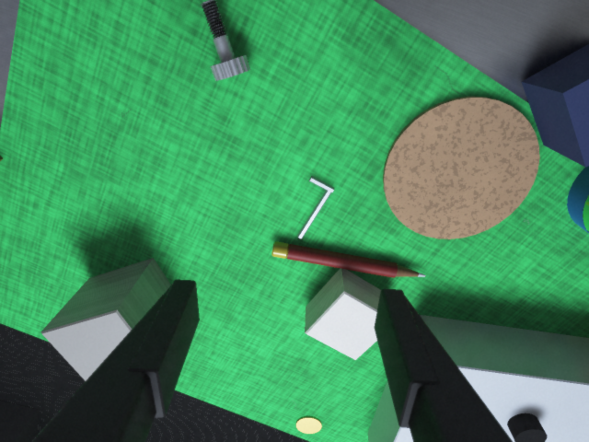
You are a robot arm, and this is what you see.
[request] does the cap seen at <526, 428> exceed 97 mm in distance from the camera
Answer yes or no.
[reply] Yes.
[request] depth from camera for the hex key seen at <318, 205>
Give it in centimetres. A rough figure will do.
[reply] Around 23 cm.
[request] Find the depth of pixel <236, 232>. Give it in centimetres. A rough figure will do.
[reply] Around 25 cm.
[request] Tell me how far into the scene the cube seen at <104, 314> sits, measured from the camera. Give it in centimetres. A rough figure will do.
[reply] Around 21 cm.
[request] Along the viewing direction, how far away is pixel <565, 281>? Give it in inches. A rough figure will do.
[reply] Around 10 in.
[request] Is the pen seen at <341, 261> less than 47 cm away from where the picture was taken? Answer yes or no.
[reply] Yes.
